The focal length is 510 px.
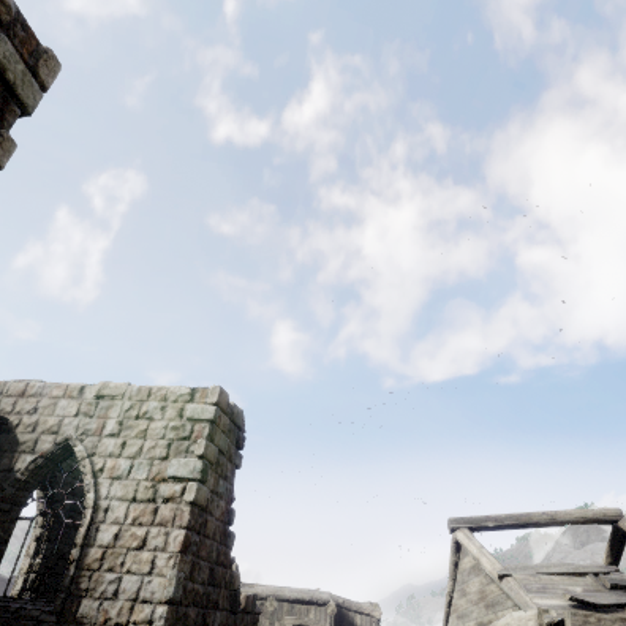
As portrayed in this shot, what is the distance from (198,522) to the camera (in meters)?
9.97

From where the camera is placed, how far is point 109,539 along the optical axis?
380 inches

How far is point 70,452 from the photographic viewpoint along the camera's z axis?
36.0 ft

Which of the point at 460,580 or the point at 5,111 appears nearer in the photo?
the point at 5,111

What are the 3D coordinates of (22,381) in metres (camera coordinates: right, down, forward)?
(-6.59, 1.60, 11.99)

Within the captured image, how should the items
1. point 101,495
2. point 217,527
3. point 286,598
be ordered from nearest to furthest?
point 101,495
point 217,527
point 286,598

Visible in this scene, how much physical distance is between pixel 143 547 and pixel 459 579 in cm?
968

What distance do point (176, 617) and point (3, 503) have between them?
4276mm

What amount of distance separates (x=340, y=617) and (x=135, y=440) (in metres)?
14.9

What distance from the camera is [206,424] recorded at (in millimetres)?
10568

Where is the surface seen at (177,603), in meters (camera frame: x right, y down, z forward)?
(-2.40, 5.24, 9.13)

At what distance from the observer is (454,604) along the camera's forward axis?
1498cm

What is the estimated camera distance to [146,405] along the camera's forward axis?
11.1 metres

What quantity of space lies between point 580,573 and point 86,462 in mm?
11140

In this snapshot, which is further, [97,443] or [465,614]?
[465,614]

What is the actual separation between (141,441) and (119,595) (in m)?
2.81

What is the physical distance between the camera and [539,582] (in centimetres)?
1066

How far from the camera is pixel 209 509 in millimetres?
10485

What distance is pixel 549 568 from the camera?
36.8ft

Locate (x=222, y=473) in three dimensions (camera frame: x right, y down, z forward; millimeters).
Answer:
(-1948, 3538, 11140)

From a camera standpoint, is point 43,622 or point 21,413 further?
point 21,413

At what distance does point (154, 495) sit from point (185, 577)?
1631 mm

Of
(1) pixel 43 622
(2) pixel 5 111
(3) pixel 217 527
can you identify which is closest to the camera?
(2) pixel 5 111
